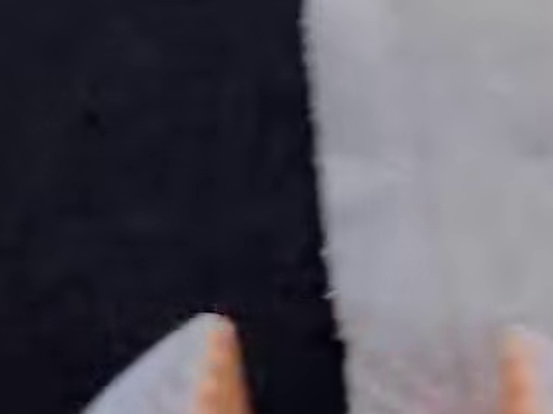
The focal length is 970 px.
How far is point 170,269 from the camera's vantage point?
12.1cm

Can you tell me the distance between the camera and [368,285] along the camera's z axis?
0.12 m

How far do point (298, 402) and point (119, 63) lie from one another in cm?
5.5

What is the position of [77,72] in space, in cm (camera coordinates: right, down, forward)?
(-2.9, -1.9, 13.5)

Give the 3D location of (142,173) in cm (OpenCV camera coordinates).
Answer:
(-1.8, -0.4, 12.7)

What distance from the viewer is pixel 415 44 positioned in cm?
13.3

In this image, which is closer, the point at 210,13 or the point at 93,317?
the point at 93,317

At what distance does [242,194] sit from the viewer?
0.410 ft

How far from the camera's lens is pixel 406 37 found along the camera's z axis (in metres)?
0.13

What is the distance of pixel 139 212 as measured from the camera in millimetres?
125

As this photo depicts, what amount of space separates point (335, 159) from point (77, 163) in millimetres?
35

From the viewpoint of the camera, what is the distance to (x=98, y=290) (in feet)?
0.39

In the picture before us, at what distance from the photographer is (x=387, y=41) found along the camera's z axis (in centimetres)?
13.3

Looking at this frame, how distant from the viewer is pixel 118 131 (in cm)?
13.0

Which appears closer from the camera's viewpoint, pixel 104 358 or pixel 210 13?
pixel 104 358

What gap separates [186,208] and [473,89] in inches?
1.66

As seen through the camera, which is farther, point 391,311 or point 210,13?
point 210,13

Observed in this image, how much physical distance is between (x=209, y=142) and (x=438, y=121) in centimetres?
3.1

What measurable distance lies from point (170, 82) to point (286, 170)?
22 millimetres

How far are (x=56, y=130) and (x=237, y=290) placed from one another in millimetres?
35

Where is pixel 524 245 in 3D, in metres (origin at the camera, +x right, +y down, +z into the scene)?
(0.032, 0.005, 0.121)
